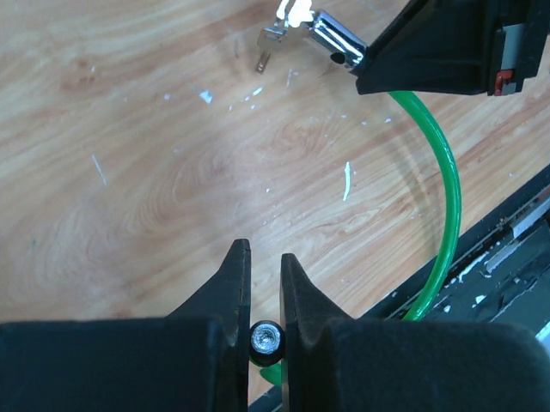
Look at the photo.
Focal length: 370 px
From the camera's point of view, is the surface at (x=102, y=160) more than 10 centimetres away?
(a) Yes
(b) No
(a)
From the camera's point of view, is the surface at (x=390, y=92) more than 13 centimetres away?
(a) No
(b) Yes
(b)
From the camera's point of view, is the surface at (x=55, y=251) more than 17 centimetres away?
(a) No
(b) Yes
(b)
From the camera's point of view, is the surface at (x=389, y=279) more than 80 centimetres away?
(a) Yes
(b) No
(b)
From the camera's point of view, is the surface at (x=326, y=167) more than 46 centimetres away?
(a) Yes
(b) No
(b)
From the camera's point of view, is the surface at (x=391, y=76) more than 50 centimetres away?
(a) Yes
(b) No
(b)
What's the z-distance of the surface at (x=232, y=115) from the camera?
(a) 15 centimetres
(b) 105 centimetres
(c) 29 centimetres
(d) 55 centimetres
(c)
